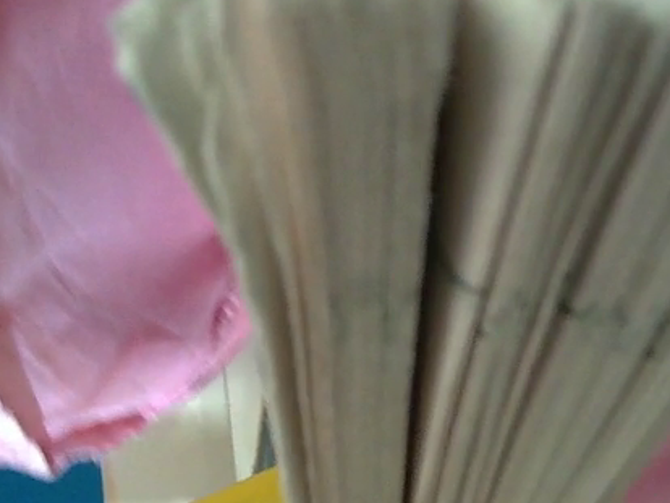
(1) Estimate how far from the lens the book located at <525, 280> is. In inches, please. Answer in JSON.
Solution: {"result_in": 1.9}
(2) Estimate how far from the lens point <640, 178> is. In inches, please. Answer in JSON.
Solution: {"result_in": 1.9}
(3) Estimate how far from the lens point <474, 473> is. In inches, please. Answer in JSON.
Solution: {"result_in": 2.0}
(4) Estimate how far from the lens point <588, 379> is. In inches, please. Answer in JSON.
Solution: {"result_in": 2.0}
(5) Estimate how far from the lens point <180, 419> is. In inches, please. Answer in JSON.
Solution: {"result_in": 28.7}
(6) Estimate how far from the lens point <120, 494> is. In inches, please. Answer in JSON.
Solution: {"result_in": 27.4}
